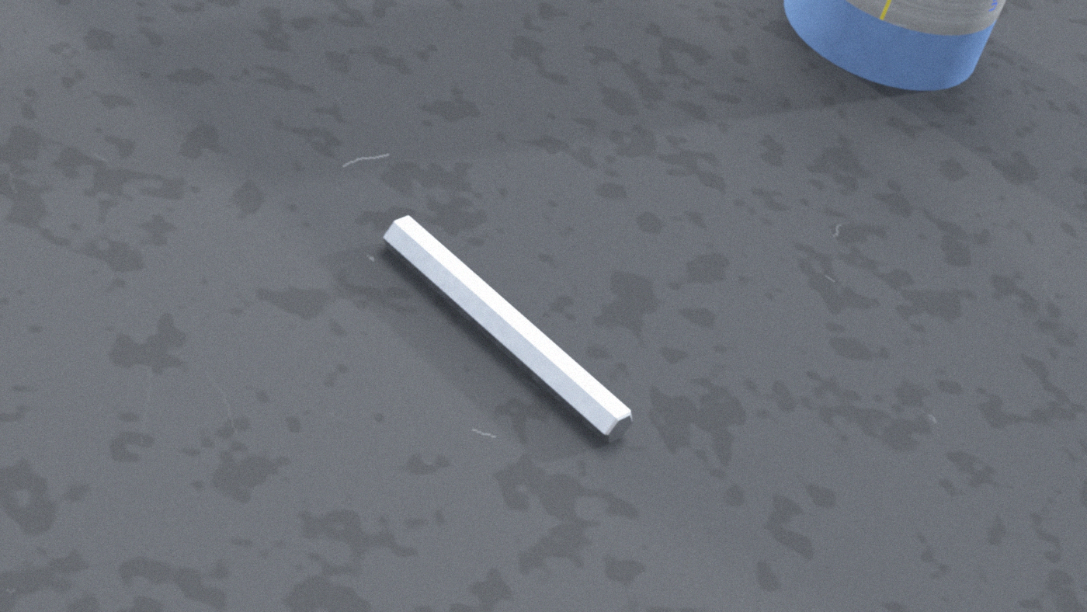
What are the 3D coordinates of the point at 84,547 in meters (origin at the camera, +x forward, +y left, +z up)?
(0.393, 0.070, -0.037)

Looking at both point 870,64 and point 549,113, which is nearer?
point 549,113

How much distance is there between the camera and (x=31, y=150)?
18.24 inches

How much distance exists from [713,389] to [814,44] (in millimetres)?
127

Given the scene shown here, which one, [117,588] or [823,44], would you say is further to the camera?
[823,44]

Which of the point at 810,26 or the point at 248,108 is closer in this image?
the point at 248,108

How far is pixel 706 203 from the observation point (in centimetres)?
50.8

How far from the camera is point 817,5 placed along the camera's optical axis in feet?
1.84

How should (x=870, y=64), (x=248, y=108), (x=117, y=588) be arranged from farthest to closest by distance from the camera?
1. (x=870, y=64)
2. (x=248, y=108)
3. (x=117, y=588)

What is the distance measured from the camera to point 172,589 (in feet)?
1.28

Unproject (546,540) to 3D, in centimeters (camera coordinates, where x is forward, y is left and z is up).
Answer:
(42.1, 0.0, -3.8)

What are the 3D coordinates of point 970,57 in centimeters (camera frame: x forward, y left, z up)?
(56.5, -9.4, 5.5)

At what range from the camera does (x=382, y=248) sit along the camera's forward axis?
469mm

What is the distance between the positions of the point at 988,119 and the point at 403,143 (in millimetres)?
141

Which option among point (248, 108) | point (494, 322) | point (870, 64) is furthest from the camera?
point (870, 64)

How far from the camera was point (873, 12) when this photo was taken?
0.55 meters

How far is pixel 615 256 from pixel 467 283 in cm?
4.0

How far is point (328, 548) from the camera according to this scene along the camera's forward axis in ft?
1.33

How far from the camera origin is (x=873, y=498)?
0.45 metres

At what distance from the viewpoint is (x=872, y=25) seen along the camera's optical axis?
552 mm

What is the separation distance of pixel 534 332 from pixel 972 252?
0.11 meters

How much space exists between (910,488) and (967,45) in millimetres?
139

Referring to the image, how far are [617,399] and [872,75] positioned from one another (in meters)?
0.15
